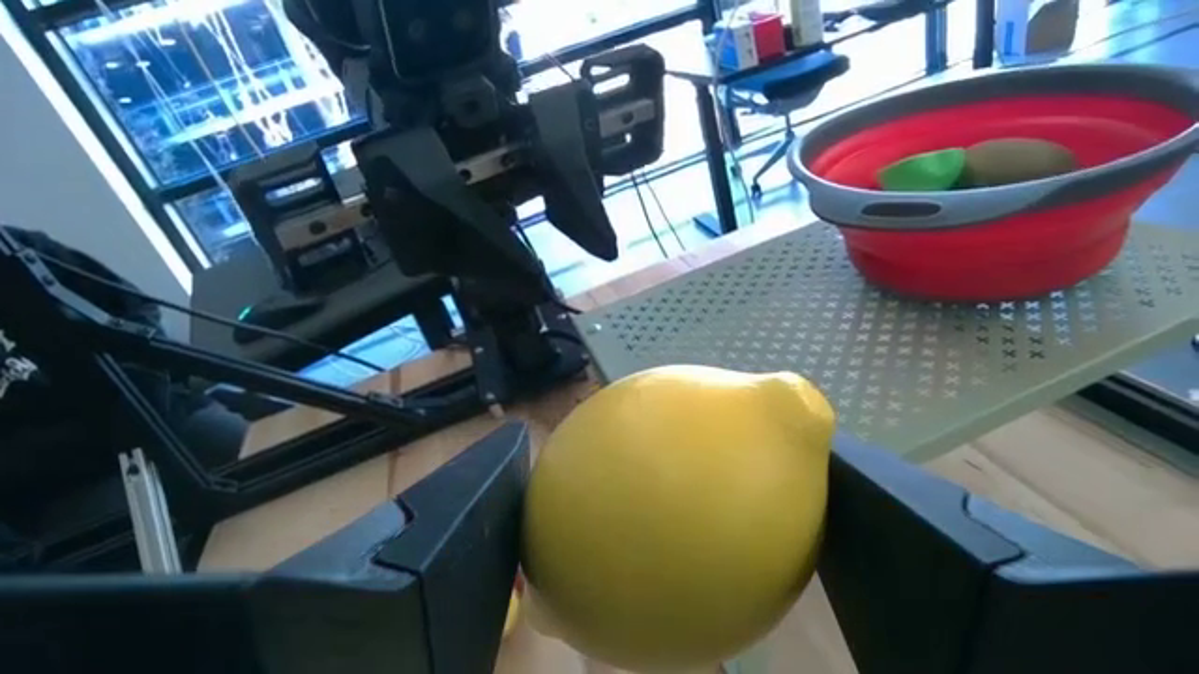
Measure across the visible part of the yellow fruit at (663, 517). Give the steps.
Physical span ≈ 4.0 cm
Edge pixels: (527, 505), (820, 531)
Apparent span = √((820 − 527)² + (531 − 505)²) = 294 px
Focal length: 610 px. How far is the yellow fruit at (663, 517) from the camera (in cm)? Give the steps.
Distance = focal length × physical span / apparent span = 610 × 4.0 / 294 = 8.3 cm
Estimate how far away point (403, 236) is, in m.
0.238
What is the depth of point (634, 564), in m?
0.076
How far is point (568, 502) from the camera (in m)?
0.081
